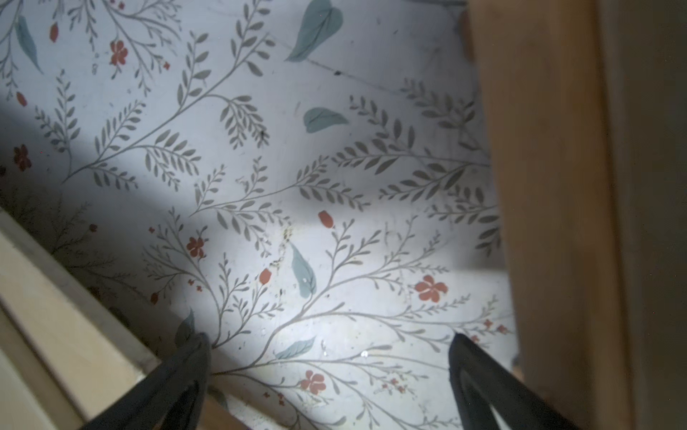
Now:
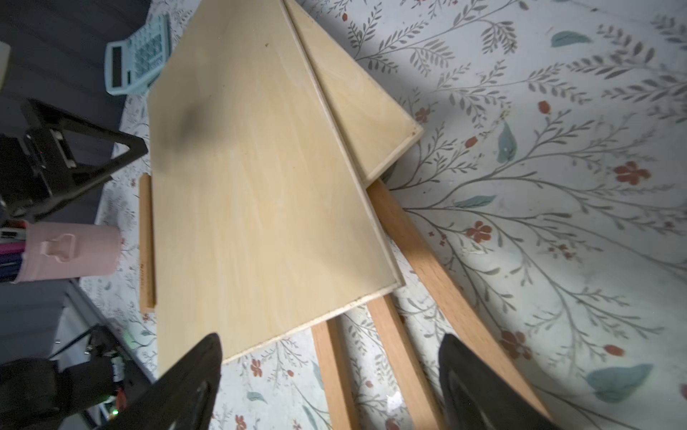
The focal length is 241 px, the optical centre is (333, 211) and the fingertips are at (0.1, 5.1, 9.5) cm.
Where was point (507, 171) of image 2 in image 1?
[315, 307]
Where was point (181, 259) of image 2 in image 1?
out of view
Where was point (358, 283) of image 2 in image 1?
out of view
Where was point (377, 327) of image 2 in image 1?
out of view
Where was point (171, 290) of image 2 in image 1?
out of view
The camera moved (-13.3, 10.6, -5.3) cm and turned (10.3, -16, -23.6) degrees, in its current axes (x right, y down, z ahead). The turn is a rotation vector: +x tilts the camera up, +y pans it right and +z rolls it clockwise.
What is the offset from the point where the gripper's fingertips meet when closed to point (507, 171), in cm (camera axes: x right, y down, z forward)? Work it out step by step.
Same point in image 1: (315, 307)
Lens distortion: small
Corrected for the turn = (315, 307) rotated by (-10.3, 16, 23.6) degrees = (333, 357)
Shift in y = 357 - 171 = 186 px
Pixels from centre = 357 - 211 = 146 px
Depth = (focal length · move down - pixels from centre · move ahead) / shift = (241 · 10.6 - 146 · (-5.3)) / 186 = (2554.6 - (-773.8)) / 186 = 3328.4 / 186 = 17.9 cm
Right of the camera ≈ 13.1 cm
Down from the camera ≈ -2.7 cm
From the fingertips = (right, down, depth) - fingertips = (13.1, -2.7, 17.9) - (0.1, 5.1, 9.5) = (13.0, -7.8, 8.4) cm
Between the fingers? no
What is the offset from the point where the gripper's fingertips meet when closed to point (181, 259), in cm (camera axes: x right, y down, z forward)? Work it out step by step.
Same point in image 1: out of view, so can't triangulate
Depth by eye ≈ 28.1 cm
Right of the camera ≈ -17.7 cm
Down from the camera ≈ 5.2 cm
From the fingertips = (right, down, depth) - fingertips = (-17.7, 5.2, 28.1) - (0.1, 5.1, 9.5) = (-17.8, 0.1, 18.6) cm
Between the fingers? no
